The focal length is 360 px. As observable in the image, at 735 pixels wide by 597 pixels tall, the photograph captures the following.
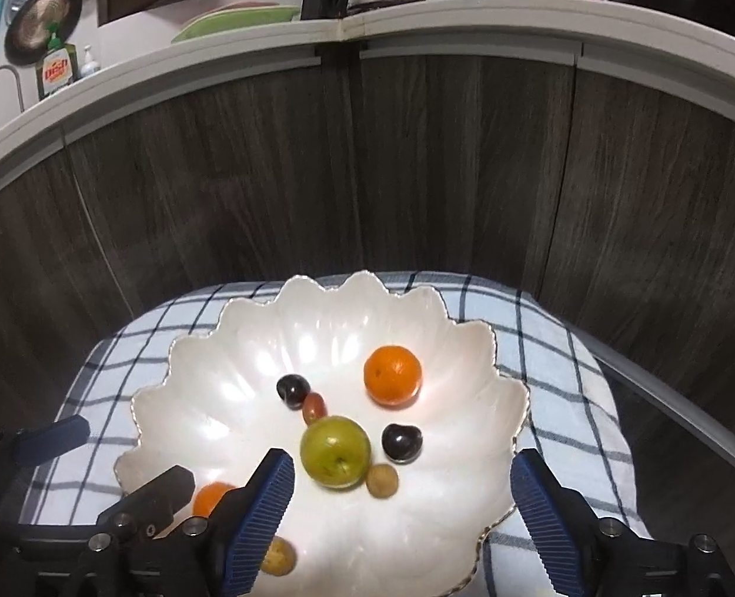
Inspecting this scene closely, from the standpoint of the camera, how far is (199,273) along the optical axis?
53.5 centimetres

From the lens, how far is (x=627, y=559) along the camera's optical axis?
49 millimetres

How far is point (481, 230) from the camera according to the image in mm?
469

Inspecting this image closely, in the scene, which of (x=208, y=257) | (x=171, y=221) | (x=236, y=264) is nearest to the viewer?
(x=171, y=221)

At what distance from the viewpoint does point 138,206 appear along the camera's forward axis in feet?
1.397

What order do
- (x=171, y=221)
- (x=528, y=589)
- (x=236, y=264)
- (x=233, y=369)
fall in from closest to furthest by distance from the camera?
(x=528, y=589) → (x=233, y=369) → (x=171, y=221) → (x=236, y=264)

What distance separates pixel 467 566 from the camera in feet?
0.422

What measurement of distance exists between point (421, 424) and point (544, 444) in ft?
0.321

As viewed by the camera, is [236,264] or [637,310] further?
[236,264]

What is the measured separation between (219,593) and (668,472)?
540 mm

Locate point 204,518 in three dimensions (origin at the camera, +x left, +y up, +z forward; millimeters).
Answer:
(44, -54, 74)

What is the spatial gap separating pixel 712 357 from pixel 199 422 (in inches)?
20.00

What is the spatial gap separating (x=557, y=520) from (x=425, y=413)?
202 millimetres

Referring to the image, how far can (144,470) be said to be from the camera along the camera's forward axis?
20.1 centimetres

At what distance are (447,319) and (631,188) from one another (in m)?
0.234

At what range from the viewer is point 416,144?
49.2 cm

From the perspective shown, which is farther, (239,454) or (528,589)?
(239,454)

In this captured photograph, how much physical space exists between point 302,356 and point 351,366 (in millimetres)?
46

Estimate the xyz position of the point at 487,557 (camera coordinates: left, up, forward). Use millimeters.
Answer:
(-74, -162, 176)

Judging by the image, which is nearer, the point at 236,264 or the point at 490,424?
the point at 490,424

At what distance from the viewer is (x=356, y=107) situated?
55.5 centimetres

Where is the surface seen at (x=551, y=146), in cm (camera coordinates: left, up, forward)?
(-19.1, 17.2, 33.1)

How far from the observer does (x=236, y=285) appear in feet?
1.521
